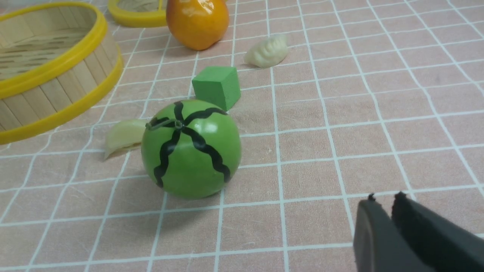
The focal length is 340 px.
Input: If the dumpling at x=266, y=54 is pushed straight away from the toy watermelon, which way does the dumpling slide in the image, left or right?
A) left B) right
Output: B)
Input: Moving the toy watermelon and the dumpling only sideways so that one eclipses the other as seen from the camera, which does the eclipsing, the toy watermelon or the dumpling?
A) the toy watermelon B) the dumpling
Output: A)
Input: Taking image rows numbered from the top, is the row of the toy watermelon minus the row of the dumpling negative or positive?
A) negative B) positive
Output: B)
Input: Zoomed in at the bottom of this image and scrolling up, which of the toy watermelon or the dumpling comes into view first?
A) the toy watermelon B) the dumpling
Output: A)
Input: If a portrait-mode effect kept the foreground crisp and blurred the background, which of the toy watermelon or the dumpling would end up sharper?
A) the toy watermelon B) the dumpling
Output: A)
